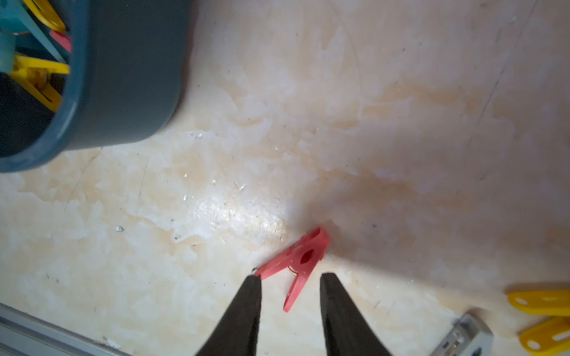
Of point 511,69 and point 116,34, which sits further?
point 511,69

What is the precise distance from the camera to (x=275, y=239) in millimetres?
137

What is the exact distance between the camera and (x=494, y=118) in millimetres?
106

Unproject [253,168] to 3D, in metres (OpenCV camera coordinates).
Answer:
(-0.020, -0.006, 0.132)

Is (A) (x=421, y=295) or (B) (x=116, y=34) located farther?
(A) (x=421, y=295)

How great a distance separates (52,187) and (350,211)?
9.05 inches

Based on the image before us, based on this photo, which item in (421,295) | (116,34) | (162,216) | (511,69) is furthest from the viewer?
(162,216)

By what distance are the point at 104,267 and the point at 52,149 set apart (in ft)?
0.446

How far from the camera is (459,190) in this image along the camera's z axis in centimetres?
11.4

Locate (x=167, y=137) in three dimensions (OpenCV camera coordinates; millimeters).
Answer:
(-80, -26, 139)

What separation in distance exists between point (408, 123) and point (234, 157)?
0.105 metres

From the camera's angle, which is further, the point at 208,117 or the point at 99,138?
the point at 208,117

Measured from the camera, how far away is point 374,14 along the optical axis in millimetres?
108

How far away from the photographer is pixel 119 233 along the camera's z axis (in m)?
0.159

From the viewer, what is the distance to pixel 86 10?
0.217ft

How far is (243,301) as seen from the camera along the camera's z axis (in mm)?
77

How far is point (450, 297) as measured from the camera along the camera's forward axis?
0.404ft

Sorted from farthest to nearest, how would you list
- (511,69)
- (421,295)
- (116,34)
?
(421,295) > (511,69) > (116,34)

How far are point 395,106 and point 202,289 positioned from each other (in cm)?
17.3

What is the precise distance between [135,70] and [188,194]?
0.076 metres

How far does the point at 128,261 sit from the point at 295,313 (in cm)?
13.4

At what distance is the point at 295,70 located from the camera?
0.119 metres

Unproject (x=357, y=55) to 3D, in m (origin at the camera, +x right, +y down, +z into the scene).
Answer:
(0.040, -0.063, 0.112)
